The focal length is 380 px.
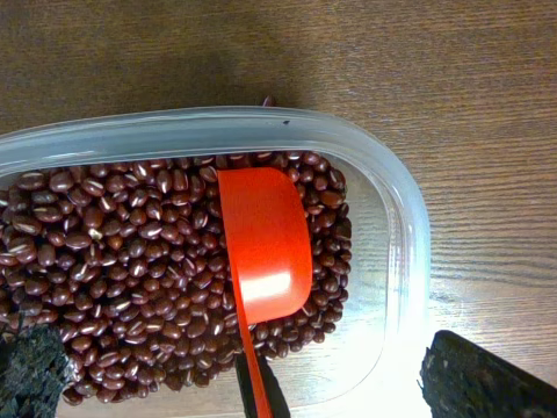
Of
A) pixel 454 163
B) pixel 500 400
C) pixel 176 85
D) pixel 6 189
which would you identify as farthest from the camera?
pixel 454 163

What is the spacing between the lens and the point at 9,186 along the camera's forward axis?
116mm

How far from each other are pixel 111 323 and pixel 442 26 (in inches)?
7.32

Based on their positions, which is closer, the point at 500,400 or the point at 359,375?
the point at 500,400

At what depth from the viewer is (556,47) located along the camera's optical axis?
17.7 centimetres

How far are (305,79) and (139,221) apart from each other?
9.7 centimetres

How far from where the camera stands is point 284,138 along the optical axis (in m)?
0.105

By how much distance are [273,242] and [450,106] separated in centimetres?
11.4

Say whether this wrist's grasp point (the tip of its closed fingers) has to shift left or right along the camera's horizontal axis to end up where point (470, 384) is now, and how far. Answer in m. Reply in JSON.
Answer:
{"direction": "right", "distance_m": 0.046}

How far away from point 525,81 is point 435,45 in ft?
0.151

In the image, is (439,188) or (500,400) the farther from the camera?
(439,188)

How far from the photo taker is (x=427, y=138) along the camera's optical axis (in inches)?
7.25

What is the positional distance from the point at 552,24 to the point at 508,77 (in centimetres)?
2.7

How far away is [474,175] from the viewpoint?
0.628 ft

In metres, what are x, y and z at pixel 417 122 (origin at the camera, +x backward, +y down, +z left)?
(-0.181, -0.041, -0.065)

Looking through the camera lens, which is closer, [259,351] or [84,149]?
[84,149]

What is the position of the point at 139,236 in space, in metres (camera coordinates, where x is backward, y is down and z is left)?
(-0.133, 0.010, 0.050)

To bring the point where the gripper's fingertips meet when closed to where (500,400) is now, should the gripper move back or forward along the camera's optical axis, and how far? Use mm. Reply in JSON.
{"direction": "back", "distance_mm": 24}

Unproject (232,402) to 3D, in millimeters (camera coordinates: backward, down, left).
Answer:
(-224, 116, 28)

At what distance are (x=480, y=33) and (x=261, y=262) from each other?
143 millimetres

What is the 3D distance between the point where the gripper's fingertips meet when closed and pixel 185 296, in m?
0.057

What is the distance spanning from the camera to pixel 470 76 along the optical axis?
0.178 m

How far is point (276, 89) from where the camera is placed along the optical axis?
0.564 ft

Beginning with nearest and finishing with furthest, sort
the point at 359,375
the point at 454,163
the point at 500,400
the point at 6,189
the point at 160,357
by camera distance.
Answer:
the point at 500,400, the point at 6,189, the point at 160,357, the point at 454,163, the point at 359,375

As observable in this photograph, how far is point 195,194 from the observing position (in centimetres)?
13.5

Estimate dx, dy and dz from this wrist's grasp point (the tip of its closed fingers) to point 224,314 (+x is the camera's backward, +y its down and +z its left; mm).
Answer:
(-55, 7, 14)

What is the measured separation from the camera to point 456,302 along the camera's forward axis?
212mm
